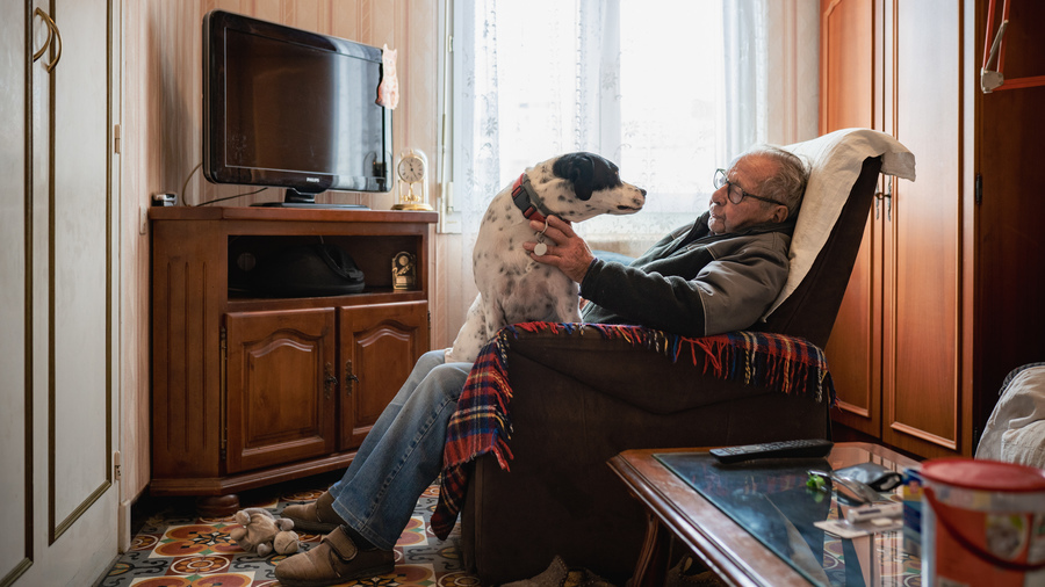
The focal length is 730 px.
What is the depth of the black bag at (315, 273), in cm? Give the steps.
Edges: (254, 278), (364, 273)
Physical size parallel to the image plane ~ 35.4 cm
Size in the image = sqrt((364 - 254)**2 + (278 - 273)**2) = 110 px
Distance from the camera = focal length * physical size / size in the image = 730 * 35.4 / 110 = 234.9 cm
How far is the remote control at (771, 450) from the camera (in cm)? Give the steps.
Edges: (710, 455), (832, 447)
Physical size parallel to the image plane ~ 19.3 cm
Size in the image = sqrt((832 - 710)**2 + (455 - 447)**2) = 122 px
Distance from the camera = focal length * physical size / size in the image = 730 * 19.3 / 122 = 115.5 cm
